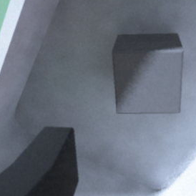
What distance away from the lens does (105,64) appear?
0.209 m

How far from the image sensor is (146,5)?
0.187 m

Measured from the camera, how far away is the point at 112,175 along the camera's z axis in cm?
24.6

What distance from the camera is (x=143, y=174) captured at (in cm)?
24.9

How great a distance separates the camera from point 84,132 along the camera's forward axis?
0.238 m

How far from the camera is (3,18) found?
21.0cm

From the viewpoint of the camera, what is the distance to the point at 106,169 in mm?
250
